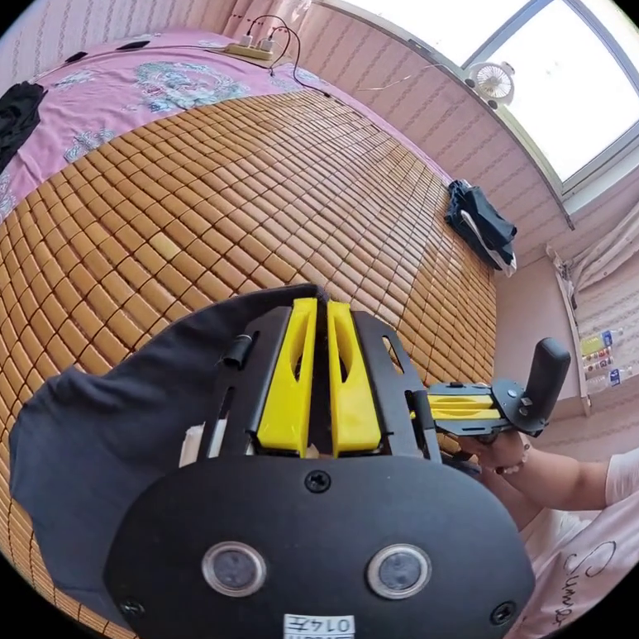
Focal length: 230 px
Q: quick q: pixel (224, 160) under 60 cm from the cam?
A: Yes.
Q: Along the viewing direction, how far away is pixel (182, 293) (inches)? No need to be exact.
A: 9 in, roughly.
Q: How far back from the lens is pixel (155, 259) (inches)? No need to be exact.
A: The depth is 9 in.
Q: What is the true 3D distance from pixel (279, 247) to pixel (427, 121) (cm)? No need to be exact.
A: The distance is about 136 cm.
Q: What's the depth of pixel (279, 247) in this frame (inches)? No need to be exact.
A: Around 11 in.
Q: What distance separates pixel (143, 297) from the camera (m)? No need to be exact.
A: Roughly 0.20 m.
